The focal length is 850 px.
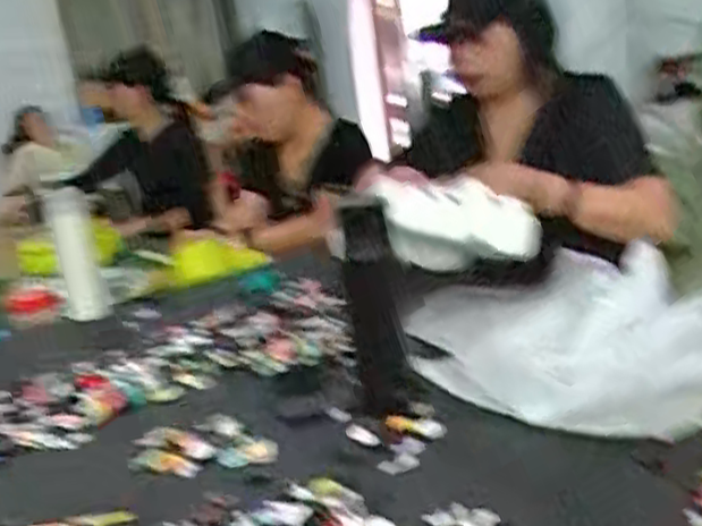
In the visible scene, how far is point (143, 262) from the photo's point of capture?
219.5 centimetres

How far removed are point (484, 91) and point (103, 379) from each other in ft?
2.777

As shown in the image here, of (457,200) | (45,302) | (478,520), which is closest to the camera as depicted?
(478,520)

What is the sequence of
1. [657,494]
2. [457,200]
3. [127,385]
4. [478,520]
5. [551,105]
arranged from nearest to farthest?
[478,520]
[657,494]
[127,385]
[457,200]
[551,105]

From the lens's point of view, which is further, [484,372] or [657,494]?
[484,372]

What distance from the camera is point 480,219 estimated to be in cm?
126.5

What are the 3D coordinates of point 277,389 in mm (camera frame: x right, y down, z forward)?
(-94, 161, 1086)

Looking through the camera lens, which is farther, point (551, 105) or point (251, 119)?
point (251, 119)

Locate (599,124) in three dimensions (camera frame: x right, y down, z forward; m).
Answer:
(0.443, -0.248, 1.511)

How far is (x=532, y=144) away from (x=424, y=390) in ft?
2.275

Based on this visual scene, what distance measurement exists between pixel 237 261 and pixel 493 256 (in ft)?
2.673

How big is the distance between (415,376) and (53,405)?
0.471 metres

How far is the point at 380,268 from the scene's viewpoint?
1336 millimetres

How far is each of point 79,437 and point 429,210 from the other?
0.579 m

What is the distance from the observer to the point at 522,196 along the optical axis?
1.297 meters

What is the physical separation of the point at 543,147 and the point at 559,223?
0.893 feet

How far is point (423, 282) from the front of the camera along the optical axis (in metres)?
1.363

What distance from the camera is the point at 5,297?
1894 millimetres

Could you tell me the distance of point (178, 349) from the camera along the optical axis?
4.189 ft

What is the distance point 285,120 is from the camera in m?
2.307

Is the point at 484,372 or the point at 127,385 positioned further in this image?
the point at 127,385

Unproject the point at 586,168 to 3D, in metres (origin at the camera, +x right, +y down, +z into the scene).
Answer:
(0.438, -0.176, 1.574)

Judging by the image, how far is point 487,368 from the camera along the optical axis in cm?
98.0
